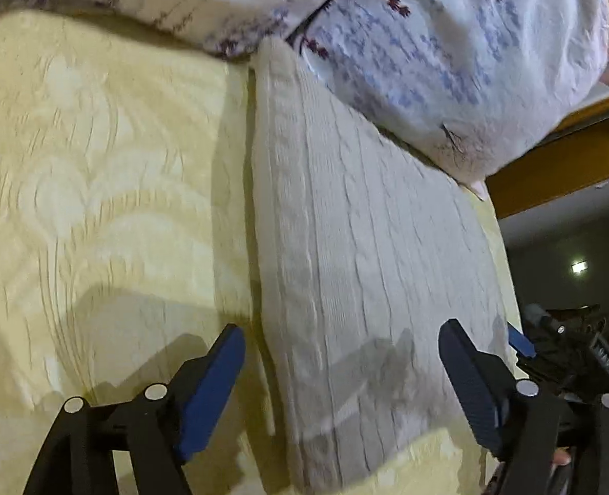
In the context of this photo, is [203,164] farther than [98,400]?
Yes

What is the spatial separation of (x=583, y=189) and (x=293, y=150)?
5.780ft

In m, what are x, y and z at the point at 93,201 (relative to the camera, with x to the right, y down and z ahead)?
(-0.088, -0.018, 0.108)

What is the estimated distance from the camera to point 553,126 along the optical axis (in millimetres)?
309

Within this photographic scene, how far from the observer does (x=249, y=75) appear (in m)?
0.20

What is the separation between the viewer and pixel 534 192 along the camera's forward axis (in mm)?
1327

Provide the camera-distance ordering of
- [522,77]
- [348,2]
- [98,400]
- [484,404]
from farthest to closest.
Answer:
[522,77] > [348,2] > [98,400] > [484,404]

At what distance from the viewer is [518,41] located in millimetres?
180

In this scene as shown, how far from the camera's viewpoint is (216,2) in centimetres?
13.1

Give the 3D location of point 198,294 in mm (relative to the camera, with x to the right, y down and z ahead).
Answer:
(-46, 20, 130)

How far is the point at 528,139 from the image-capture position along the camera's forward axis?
0.31m

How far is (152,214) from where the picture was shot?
0.413 ft

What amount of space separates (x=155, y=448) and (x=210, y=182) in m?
0.12

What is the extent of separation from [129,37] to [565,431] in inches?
10.11

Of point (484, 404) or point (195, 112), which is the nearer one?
point (484, 404)

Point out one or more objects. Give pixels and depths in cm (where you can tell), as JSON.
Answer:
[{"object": "yellow bedspread", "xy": [79, 178], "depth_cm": 10.6}, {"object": "folded pale grey cable-knit garment", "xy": [355, 270]}]

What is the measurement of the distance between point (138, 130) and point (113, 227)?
49 millimetres

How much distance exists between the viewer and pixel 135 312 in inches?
4.30
